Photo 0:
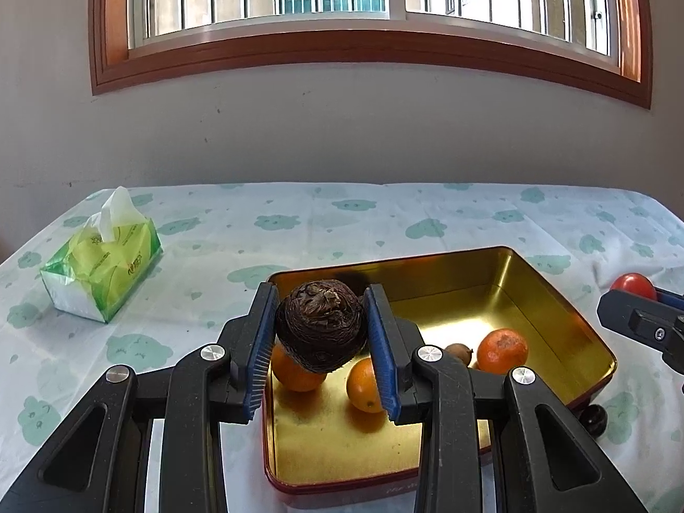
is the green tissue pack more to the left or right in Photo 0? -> Left
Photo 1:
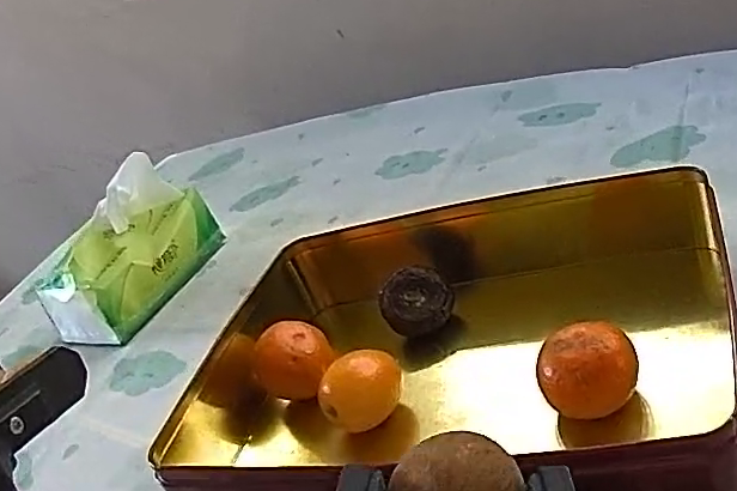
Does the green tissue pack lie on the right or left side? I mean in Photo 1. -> Left
